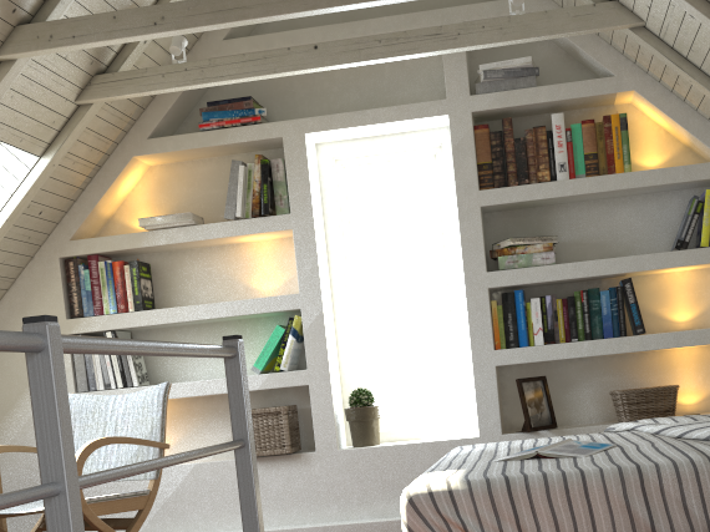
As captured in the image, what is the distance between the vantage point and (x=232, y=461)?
4659 mm

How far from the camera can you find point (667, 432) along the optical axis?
3.33 meters

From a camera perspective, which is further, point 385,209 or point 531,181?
point 385,209

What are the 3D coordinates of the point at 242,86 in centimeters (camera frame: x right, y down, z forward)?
(-49, -76, 500)

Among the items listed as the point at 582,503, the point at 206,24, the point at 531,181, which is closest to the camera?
the point at 582,503

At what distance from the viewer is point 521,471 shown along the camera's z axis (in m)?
2.72

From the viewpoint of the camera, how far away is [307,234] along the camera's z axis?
4685mm

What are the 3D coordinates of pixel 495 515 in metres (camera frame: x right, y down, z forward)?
(0.34, 0.60, 2.61)

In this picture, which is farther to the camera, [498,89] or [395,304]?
[395,304]

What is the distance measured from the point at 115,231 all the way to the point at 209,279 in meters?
0.48

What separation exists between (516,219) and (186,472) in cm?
178

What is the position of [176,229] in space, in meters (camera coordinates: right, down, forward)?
(-0.76, -0.14, 4.79)

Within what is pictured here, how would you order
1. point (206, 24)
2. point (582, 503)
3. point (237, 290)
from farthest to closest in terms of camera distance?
point (237, 290) → point (206, 24) → point (582, 503)

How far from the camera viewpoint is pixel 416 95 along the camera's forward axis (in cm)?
486

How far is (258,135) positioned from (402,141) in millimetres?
615

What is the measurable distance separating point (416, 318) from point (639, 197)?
3.58ft

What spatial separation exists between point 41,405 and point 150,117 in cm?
369

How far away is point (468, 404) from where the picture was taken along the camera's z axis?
4.70 meters

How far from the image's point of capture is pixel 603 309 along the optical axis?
176 inches

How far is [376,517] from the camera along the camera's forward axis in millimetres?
4526

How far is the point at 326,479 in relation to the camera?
4.58m

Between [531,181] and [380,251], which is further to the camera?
[380,251]

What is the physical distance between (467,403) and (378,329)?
553mm
